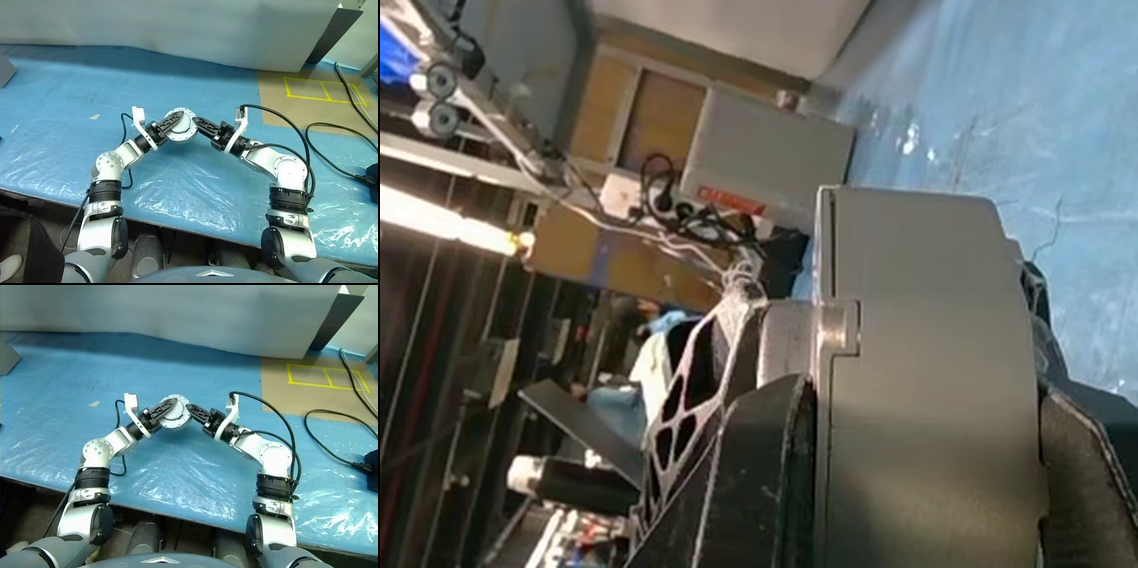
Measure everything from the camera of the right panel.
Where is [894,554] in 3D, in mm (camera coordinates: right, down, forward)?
(15, 30, 87)

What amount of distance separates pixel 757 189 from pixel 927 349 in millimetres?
842

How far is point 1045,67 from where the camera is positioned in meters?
0.412

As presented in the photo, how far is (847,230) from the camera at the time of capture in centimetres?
11.1

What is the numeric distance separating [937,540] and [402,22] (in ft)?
2.242

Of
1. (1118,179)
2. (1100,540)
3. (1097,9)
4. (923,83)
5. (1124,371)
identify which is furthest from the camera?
(923,83)

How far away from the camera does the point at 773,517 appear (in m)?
0.068

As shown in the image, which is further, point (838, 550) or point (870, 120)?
point (870, 120)

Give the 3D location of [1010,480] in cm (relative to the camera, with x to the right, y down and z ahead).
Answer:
(2.8, 2.1, 8.6)

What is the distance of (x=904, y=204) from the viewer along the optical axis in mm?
117

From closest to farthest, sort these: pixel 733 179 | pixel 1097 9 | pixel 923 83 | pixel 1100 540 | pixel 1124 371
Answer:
1. pixel 1100 540
2. pixel 1124 371
3. pixel 1097 9
4. pixel 923 83
5. pixel 733 179

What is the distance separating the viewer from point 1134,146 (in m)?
0.294

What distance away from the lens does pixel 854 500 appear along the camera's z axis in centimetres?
8.7

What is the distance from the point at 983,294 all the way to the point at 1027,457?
0.071 feet

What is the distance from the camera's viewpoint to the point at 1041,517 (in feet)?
0.280

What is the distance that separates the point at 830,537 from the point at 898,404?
0.64 inches

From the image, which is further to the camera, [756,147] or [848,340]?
[756,147]

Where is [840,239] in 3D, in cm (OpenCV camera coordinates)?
(1.1, -0.6, 10.9)

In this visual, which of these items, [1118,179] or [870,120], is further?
[870,120]

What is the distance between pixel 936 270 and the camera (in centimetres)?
10.4

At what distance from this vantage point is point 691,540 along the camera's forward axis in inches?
2.67

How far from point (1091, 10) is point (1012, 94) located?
8.4 centimetres
